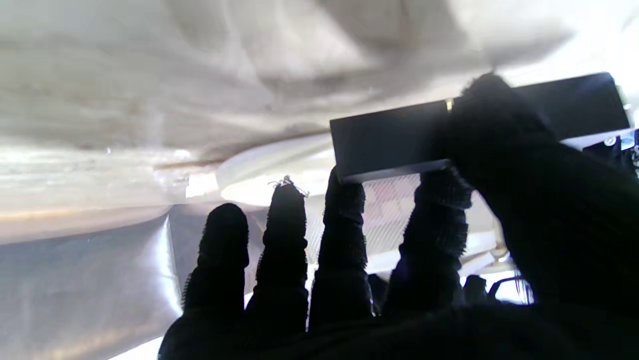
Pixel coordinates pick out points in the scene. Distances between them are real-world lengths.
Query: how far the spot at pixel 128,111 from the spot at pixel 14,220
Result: 41.8 cm.
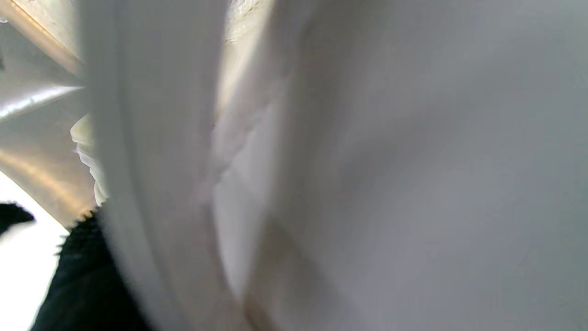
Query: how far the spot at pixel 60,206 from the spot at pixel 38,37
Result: 37.1 cm.
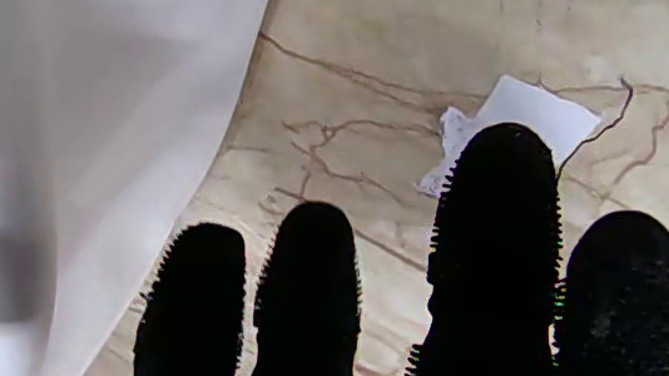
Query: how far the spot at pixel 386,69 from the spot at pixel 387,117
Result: 1.5 cm.
